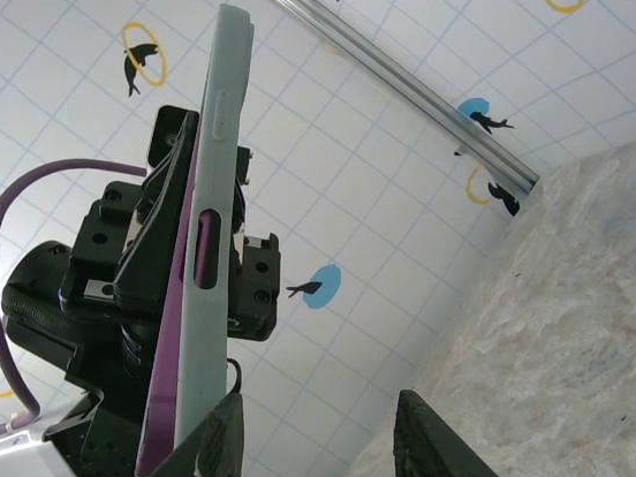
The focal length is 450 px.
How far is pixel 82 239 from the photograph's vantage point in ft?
0.700

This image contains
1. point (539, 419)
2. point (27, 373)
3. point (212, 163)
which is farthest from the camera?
point (27, 373)

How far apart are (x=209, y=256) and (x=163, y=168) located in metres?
0.107

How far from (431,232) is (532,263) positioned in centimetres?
21.8

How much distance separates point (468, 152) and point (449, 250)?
0.603 ft

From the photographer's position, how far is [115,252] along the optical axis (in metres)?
0.214

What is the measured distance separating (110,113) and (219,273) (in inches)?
28.93

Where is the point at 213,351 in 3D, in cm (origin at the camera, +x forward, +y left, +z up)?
(9.8, 2.3, -2.5)

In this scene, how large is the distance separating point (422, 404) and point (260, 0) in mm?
842

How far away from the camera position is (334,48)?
0.805 metres

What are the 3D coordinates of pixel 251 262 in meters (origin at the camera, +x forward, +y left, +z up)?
(0.246, 0.036, -0.013)

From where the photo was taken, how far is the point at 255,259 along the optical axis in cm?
24.8

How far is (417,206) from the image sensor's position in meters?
0.812

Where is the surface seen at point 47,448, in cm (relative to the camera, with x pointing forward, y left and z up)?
(29.0, 17.9, -14.0)

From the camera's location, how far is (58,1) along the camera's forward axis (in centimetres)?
73.0

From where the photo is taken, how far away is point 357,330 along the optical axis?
2.551 feet

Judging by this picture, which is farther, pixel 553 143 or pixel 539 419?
pixel 553 143

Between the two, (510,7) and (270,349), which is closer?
(510,7)

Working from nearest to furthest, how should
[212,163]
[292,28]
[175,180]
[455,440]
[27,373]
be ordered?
[455,440] < [212,163] < [175,180] < [27,373] < [292,28]

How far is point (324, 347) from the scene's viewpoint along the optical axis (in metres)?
0.766

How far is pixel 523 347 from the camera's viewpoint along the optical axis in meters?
0.520

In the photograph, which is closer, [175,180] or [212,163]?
[212,163]

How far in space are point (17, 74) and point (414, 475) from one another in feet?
2.831
